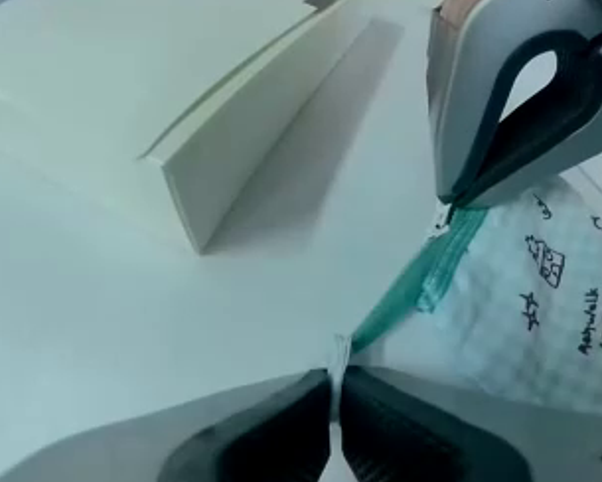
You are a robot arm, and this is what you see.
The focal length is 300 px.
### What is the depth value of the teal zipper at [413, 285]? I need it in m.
about 0.119 m

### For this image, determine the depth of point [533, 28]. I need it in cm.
about 6.7 cm

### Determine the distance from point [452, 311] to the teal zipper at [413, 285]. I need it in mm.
about 20 mm

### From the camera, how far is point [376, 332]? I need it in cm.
about 11.6 cm

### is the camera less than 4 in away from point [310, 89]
nope

